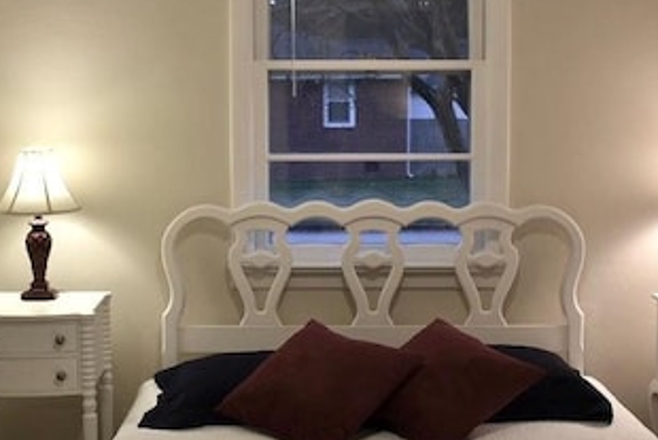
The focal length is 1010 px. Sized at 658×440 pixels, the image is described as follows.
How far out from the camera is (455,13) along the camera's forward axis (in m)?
3.54

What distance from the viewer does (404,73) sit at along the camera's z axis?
11.6 ft

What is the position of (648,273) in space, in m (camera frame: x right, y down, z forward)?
(1.12, 0.19, 3.56)

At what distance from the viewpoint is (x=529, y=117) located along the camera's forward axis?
3.49m

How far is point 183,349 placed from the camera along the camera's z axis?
340cm

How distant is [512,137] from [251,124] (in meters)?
0.90

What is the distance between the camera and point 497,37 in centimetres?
344

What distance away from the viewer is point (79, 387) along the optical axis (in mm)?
3162

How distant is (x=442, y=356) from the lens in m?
2.92

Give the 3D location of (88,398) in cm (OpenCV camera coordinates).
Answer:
(-75, 56, 317)

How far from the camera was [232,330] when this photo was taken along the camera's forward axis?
3.37 m

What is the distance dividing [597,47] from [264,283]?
1.40 metres

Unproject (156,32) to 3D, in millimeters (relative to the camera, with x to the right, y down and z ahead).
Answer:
(-591, -639, 3447)

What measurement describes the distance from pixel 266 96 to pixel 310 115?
17 cm

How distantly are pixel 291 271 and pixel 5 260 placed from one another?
3.28 feet

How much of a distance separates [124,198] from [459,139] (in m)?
1.19

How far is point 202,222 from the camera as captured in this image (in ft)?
11.5

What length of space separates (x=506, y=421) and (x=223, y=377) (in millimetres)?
824
